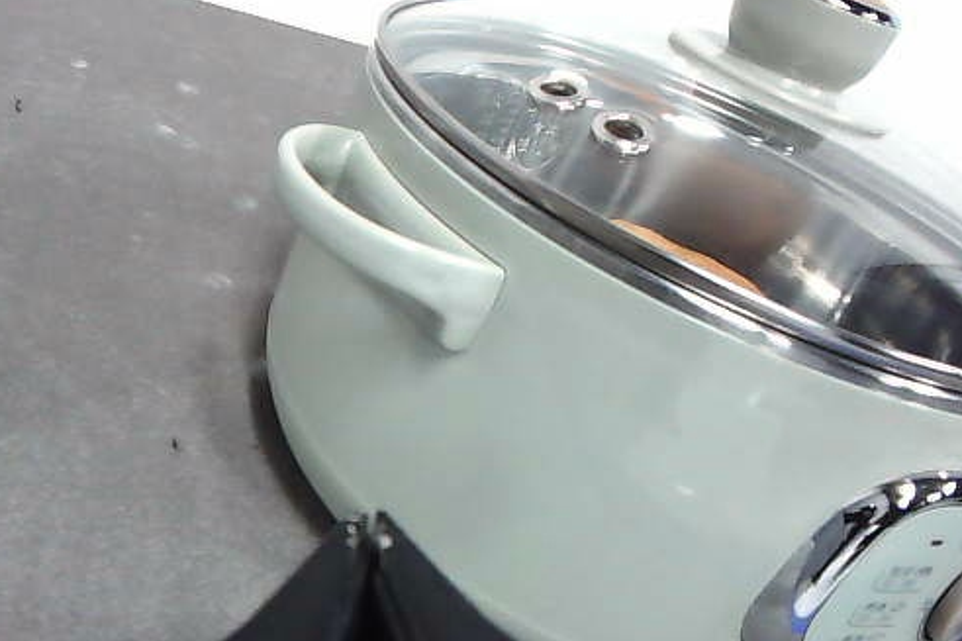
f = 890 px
- Can you tell me how I should move the hand, sideways, vertically and forward or back, to get to the pot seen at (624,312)?
- right 5.8 cm, then up 1.2 cm, then forward 7.6 cm
